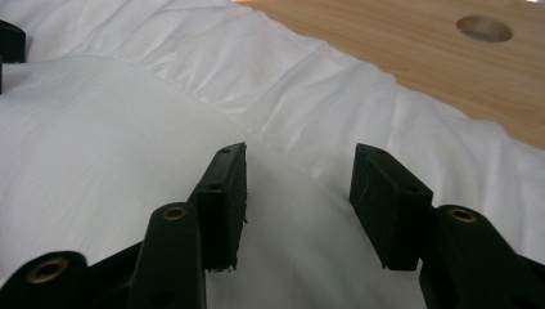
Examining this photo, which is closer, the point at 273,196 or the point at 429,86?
the point at 273,196

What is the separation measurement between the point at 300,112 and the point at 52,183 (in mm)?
164

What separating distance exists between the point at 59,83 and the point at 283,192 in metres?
0.216

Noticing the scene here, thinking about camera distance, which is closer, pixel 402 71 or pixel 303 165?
pixel 303 165

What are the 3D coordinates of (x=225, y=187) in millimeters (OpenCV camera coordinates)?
(-12, 9, 75)

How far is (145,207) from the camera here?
6.32 inches

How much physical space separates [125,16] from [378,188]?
30.2 cm

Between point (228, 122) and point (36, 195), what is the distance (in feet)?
0.407

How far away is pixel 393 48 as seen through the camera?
25.5 centimetres

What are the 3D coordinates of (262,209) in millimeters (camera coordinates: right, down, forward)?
(-5, 28, 140)

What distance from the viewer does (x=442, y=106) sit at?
0.203 meters

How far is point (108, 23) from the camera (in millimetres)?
275

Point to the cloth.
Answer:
[109, 148]

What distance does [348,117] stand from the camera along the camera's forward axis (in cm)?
19.1

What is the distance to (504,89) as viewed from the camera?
0.221 meters

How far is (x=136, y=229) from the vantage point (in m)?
0.148

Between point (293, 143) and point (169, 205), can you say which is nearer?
point (169, 205)

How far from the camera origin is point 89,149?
0.607ft
